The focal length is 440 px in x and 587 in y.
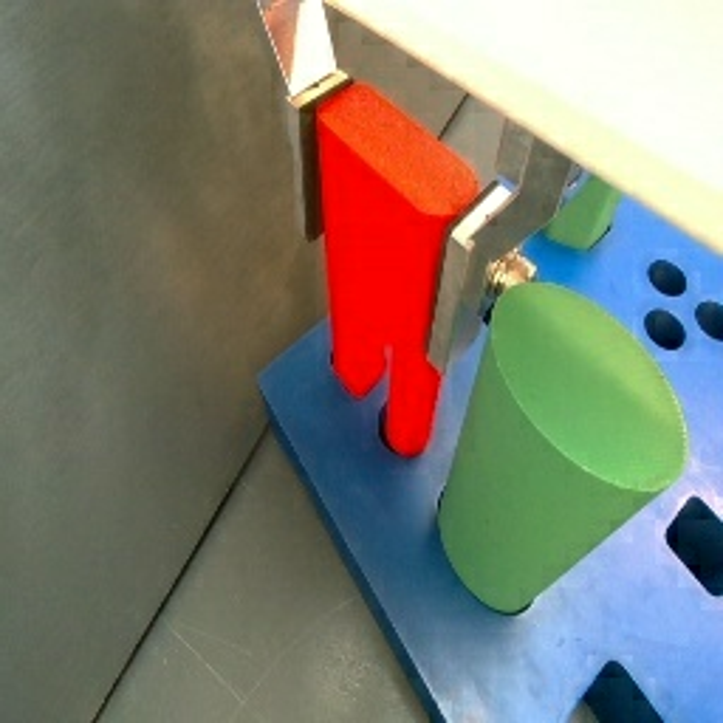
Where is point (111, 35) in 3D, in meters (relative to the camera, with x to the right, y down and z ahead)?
(-0.115, -0.118, 0.209)

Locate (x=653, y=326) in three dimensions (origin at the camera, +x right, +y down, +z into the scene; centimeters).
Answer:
(15.4, -1.5, 22.4)

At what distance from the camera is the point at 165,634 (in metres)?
0.215

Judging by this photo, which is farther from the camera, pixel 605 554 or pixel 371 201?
pixel 605 554

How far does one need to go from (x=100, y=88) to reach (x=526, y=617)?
252 mm

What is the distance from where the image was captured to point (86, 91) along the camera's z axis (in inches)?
7.93

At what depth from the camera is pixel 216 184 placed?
9.36 inches

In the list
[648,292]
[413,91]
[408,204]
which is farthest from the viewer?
[413,91]

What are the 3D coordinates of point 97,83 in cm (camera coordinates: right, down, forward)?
(-11.9, -9.8, 20.4)

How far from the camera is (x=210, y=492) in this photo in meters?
0.232

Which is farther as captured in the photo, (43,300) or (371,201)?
(43,300)

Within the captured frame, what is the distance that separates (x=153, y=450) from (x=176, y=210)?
0.091 meters

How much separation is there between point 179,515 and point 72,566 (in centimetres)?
4.7

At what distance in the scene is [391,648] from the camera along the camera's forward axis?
207 millimetres

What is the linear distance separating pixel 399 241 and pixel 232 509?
0.163 m

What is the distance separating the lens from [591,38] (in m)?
0.068

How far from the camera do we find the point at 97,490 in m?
0.199

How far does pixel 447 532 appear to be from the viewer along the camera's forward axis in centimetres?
16.6

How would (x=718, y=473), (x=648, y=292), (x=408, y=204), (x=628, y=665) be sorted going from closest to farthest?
1. (x=408, y=204)
2. (x=628, y=665)
3. (x=718, y=473)
4. (x=648, y=292)

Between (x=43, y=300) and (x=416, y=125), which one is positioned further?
(x=43, y=300)

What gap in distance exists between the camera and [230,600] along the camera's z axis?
8.68 inches

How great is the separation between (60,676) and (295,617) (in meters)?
0.102

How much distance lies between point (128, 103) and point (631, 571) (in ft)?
0.886
